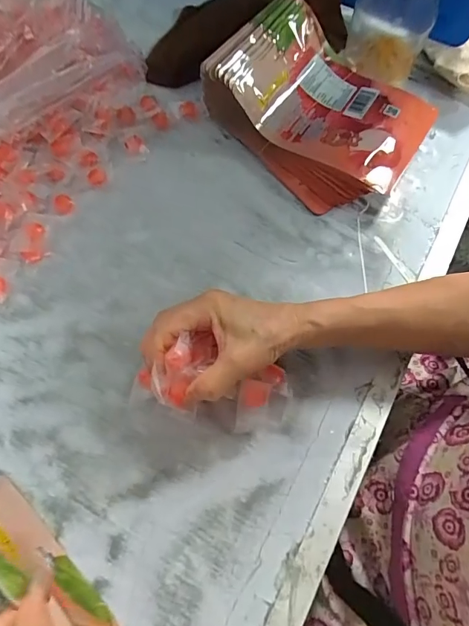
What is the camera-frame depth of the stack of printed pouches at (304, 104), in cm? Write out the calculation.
Opposite edges: (222, 44), (394, 186)
Real span across the view ≈ 26.1 cm
Span in pixels = √((394 - 222)² + (186 - 44)²) = 223 px
Focal length ≈ 430 px
Distance from the camera = focal length × real span / span in pixels = 430 × 26.1 / 223 = 50.3 cm
